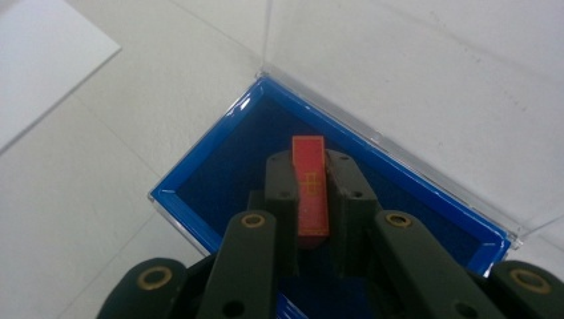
Where along the depth axis is the surface at (559, 124), counting from the camera? Tell me briefly. -> The surface at (559, 124) is at a depth of 5.6 inches.
For this image, determine the depth of the surface at (383, 71). Tell me briefly. -> The surface at (383, 71) is at a depth of 6.4 inches.
Determine whether the surface at (285, 49) is located at a distance greater than 9 inches from the camera. True or false? -> false
What's the distance to the surface at (146, 28) from the camera position? Use a full sentence. -> From the viewpoint of this photo, the surface at (146, 28) is 7.7 inches away.
Which one is more distant from the lens: the surface at (194, 194) or the surface at (37, 20)? Use a full sentence. -> Between the surface at (194, 194) and the surface at (37, 20), the more distant from the lens is the surface at (37, 20).
What's the depth of the surface at (559, 197) in this frame? Use a full sentence. -> The estimated depth of the surface at (559, 197) from the camera is 5.2 inches.
How far does the surface at (194, 194) sit from the surface at (37, 20)? Use a full sentence. -> In the real scene, the surface at (37, 20) and the surface at (194, 194) are separated by 7.7 inches, point to point.
